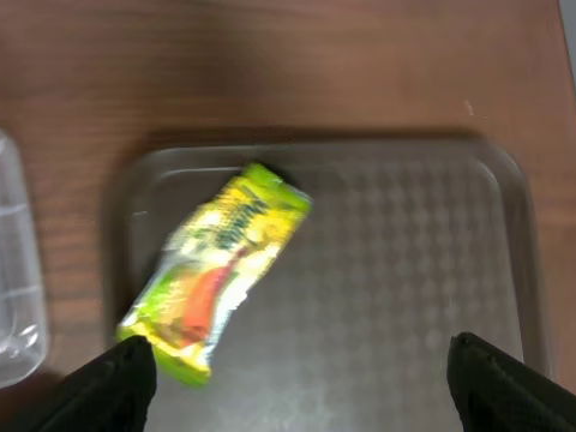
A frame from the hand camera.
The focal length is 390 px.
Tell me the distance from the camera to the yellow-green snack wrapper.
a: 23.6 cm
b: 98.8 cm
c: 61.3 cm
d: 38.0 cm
a

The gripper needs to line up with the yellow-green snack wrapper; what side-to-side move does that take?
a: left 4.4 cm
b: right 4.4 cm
a

